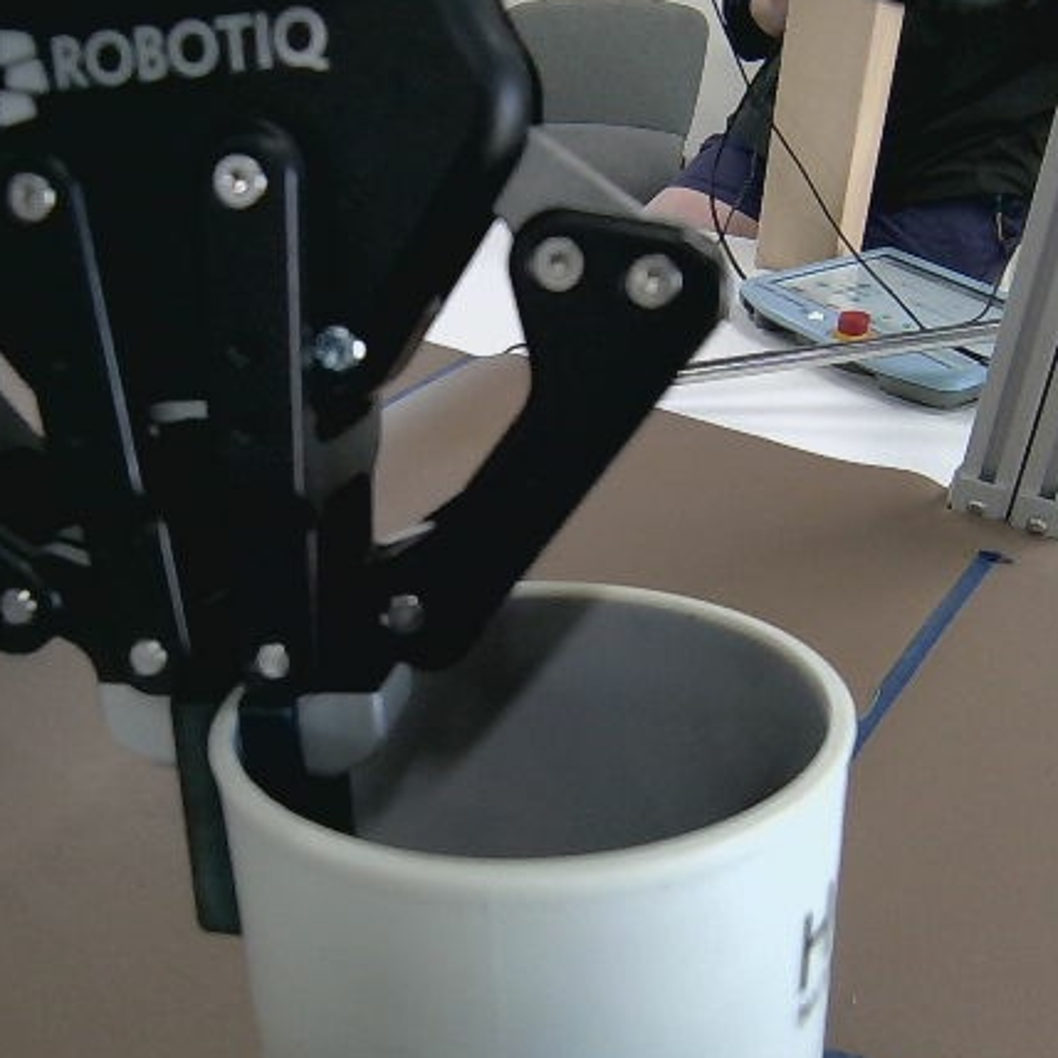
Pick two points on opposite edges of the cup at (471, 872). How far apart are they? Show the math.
True span ≈ 6.7 cm
Opposite edges: (233, 872), (836, 872)
Apparent span = 836 − 233 = 603 px
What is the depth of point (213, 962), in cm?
41.6
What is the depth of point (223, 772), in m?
0.159
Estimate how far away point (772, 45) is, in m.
1.323
